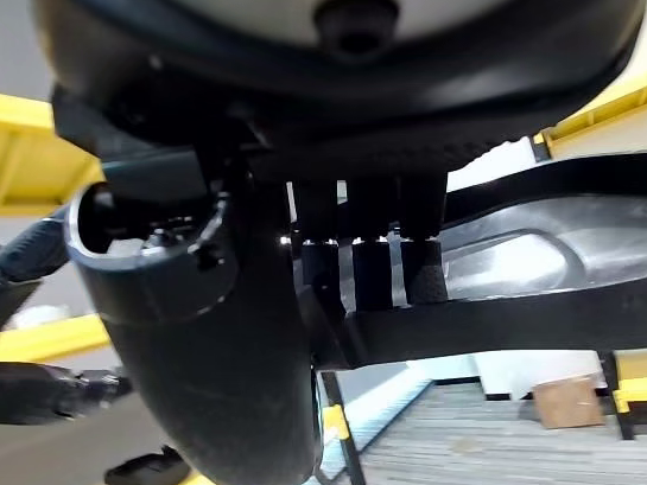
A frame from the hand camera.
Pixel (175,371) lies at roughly 7 centimeters from the camera.
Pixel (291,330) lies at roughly 8 centimeters from the camera.
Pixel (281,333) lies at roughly 7 centimeters from the camera.
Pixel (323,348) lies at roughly 11 centimeters from the camera.
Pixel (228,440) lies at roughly 8 centimeters from the camera.
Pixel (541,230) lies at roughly 16 centimeters from the camera.
